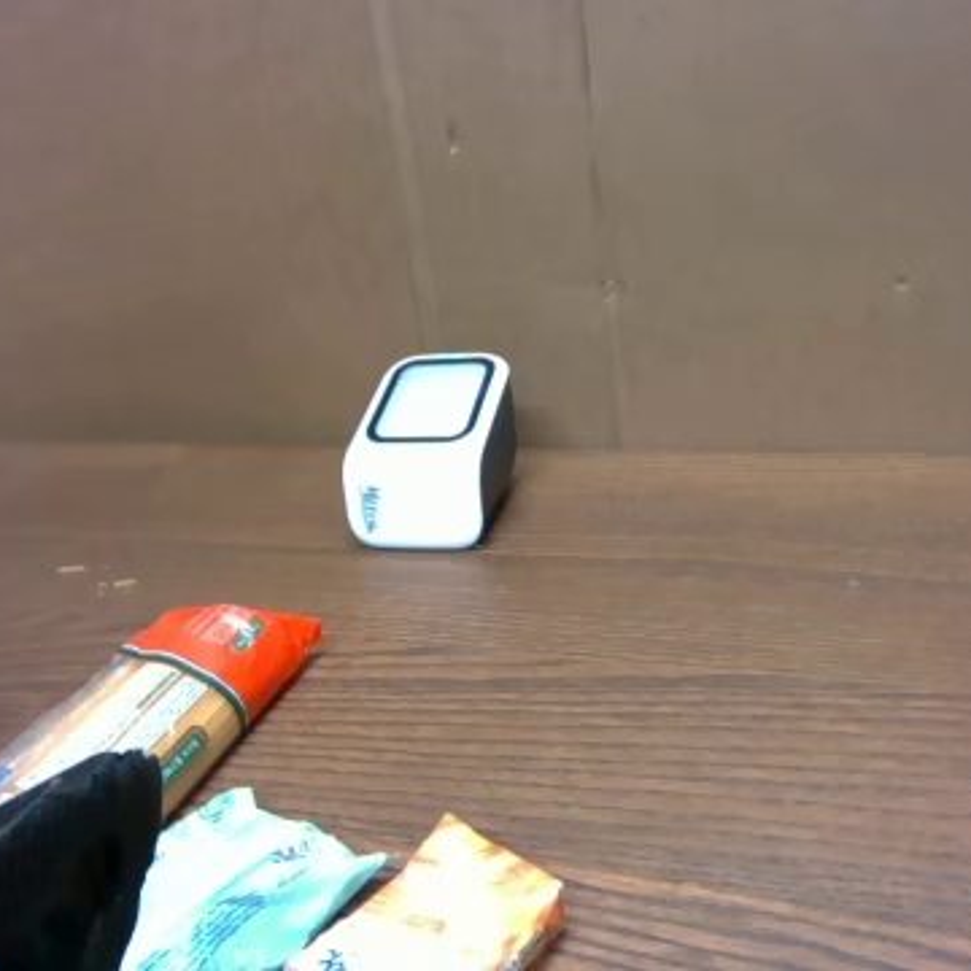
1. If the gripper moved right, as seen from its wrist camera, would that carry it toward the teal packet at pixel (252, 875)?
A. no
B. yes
A.
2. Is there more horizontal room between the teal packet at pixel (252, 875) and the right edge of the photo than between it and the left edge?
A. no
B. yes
B.
